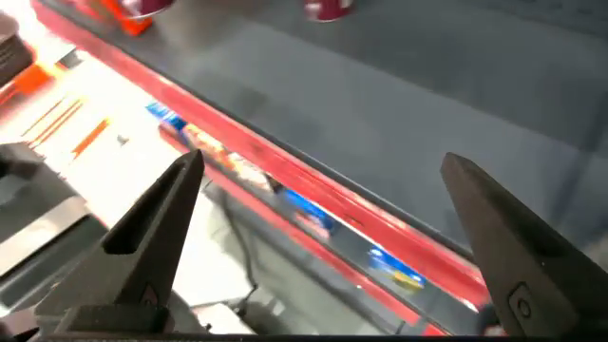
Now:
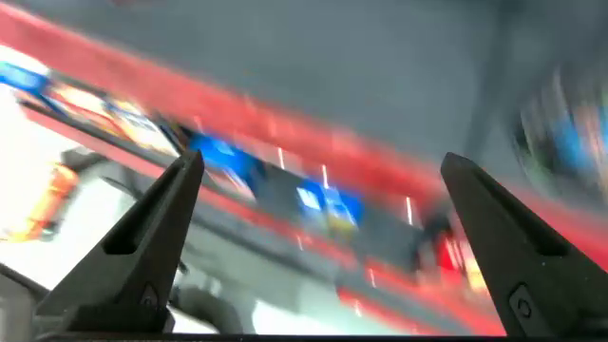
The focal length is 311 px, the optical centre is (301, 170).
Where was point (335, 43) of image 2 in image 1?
[422, 149]
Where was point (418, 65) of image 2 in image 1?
[495, 178]
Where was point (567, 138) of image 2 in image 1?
out of view
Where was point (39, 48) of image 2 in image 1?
[199, 123]
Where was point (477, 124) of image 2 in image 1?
hidden
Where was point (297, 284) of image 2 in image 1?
[356, 325]
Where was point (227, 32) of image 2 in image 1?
[334, 130]
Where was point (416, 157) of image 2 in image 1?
hidden
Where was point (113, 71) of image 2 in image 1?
[246, 148]
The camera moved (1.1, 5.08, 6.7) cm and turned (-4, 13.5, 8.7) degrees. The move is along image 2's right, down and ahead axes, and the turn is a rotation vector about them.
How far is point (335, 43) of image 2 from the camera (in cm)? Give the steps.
In image 1: (422, 149)
Lens distortion: small
Corrected for the turn = (422, 149) rotated by (4, -13.5, -8.7) degrees = (338, 117)
Disparity in y = 117 - 43 = 74 px
Pixels from centre = 117 - 170 = -53 px
Depth = (focal length * move down - pixels from centre * move ahead) / disparity = (311 * 5.08 - (-53) * 6.7) / 74 = (1579.88 - (-355.1)) / 74 = 1934.98 / 74 = 26.1 cm
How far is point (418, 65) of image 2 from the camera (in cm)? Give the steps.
In image 1: (495, 178)
Lens distortion: small
Corrected for the turn = (495, 178) rotated by (4, -13.5, -8.7) degrees = (403, 135)
Disparity in y = 135 - 65 = 70 px
Pixels from centre = 135 - 170 = -35 px
Depth = (focal length * move down - pixels from centre * move ahead) / disparity = (311 * 5.08 - (-35) * 6.7) / 70 = (1579.88 - (-234.5)) / 70 = 1814.38 / 70 = 25.9 cm
